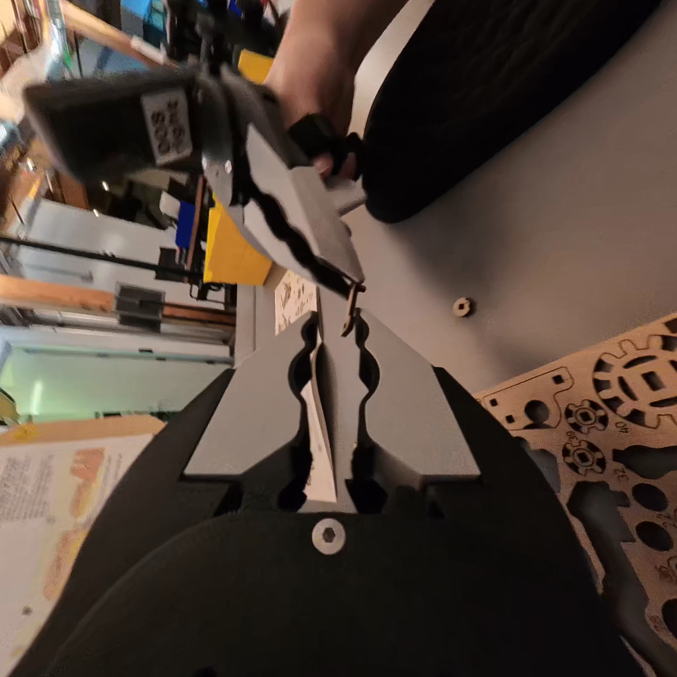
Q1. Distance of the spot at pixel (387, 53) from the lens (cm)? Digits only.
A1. 26.0

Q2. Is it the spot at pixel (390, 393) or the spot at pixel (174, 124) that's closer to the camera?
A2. spot at pixel (390, 393)

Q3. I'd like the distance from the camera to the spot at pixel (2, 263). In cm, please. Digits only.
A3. 293.0

